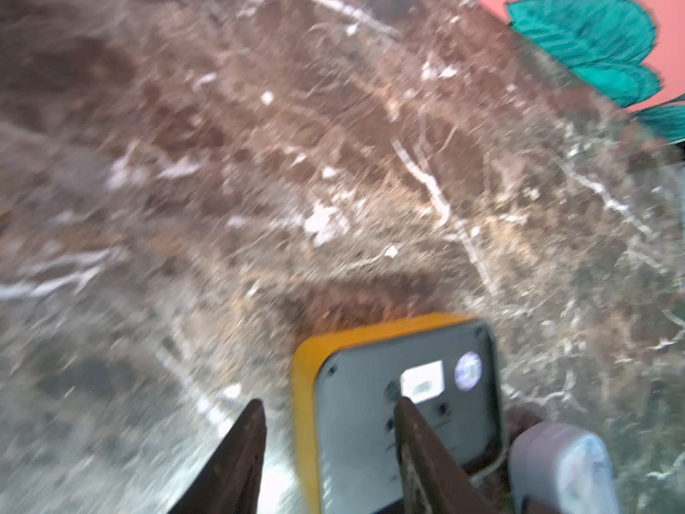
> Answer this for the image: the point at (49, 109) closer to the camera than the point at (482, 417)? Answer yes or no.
Yes.
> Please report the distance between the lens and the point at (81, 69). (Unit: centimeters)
Approx. 13.9 centimetres.
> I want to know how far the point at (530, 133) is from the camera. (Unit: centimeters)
Approx. 33.3 centimetres.
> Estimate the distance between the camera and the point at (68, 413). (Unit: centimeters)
Approx. 13.1 centimetres.
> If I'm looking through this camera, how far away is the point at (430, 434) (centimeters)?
Approx. 7.8 centimetres.
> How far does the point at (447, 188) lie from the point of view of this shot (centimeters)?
Approx. 26.3 centimetres.
